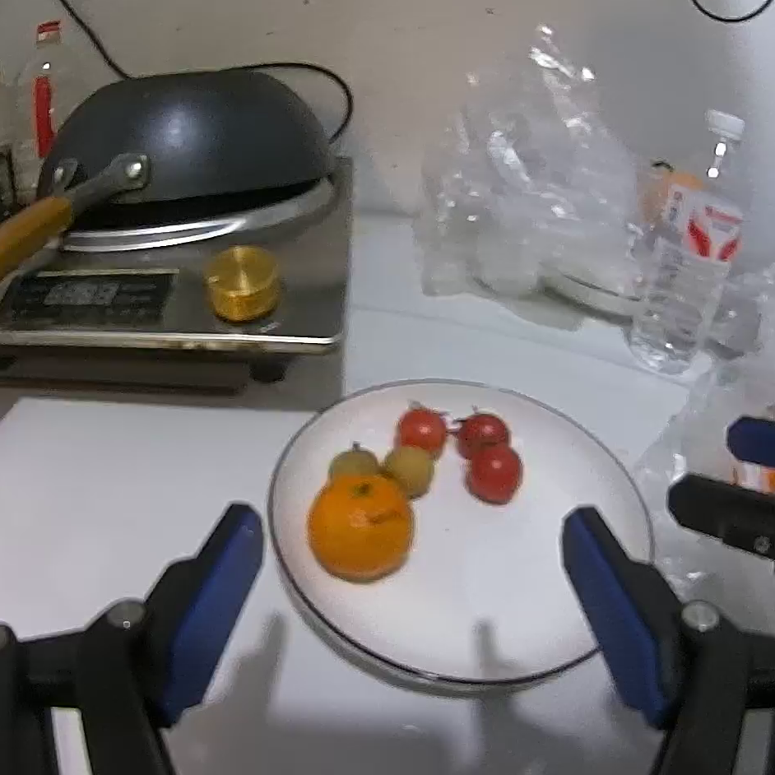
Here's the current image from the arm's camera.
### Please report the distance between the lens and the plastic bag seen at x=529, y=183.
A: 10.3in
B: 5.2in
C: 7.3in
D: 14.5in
D

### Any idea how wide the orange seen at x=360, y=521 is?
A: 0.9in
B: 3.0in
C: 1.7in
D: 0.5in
C

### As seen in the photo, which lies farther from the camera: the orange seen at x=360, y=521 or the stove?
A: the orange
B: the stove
B

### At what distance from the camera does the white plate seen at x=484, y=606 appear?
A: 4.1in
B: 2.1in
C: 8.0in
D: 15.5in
C

